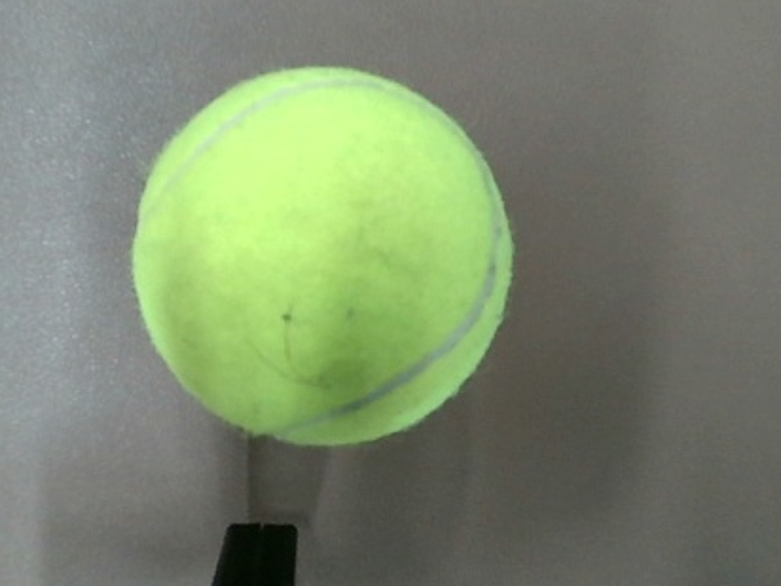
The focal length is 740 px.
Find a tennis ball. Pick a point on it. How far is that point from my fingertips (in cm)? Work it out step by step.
Where the fingertips would meet: pixel (259, 566), depth ~ 16.4 cm
Tennis ball: pixel (323, 251), depth ~ 10.8 cm
Ahead = object depth - fingertip depth = 10.8 - 16.4 = -5.6 cm
Right of the fingertips ~ 1.3 cm
Down from the fingertips ~ -6.8 cm
Straight-line distance = sqrt(ahead**2 + right**2 + down**2) = sqrt((-5.6)**2 + 1.3**2 + (-6.8)**2) = 8.9 cm
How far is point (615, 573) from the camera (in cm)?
17.2
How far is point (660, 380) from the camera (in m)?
0.170
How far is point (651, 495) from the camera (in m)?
0.171
